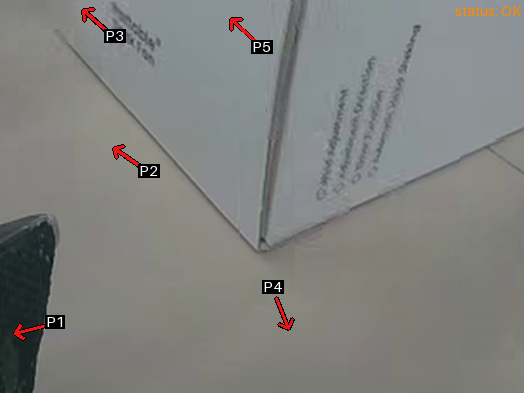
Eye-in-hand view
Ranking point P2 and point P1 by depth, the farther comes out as point P2.
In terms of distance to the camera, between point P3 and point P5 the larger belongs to point P3.
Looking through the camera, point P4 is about 7.0 inches away.
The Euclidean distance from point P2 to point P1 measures 5.7 inches.
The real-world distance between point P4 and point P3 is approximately 5.4 inches.
